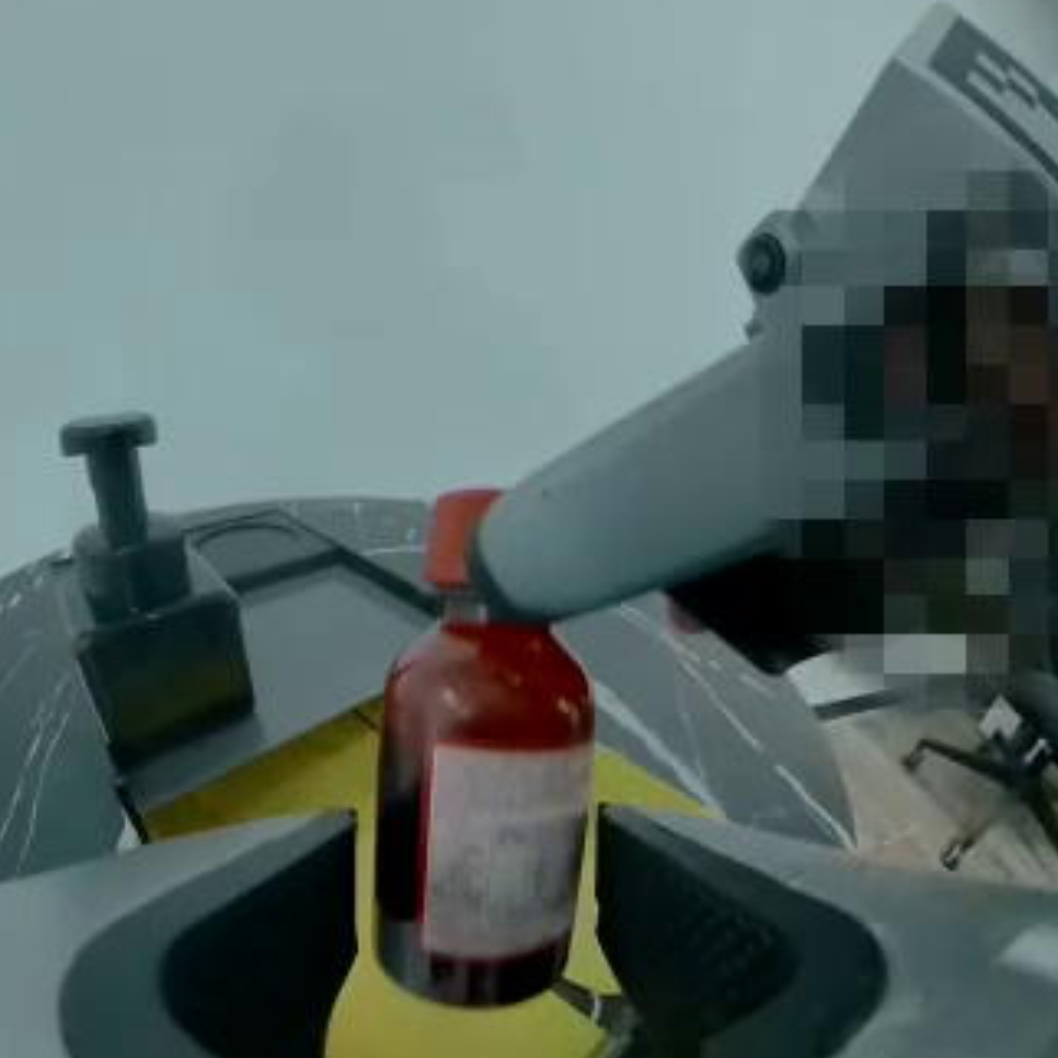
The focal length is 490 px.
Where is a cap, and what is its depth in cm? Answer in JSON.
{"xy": [458, 510], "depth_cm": 9.6}
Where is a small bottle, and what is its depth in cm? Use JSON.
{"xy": [484, 727], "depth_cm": 9.9}
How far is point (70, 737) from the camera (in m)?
0.254
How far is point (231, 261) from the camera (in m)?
0.603
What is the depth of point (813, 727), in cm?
33.0
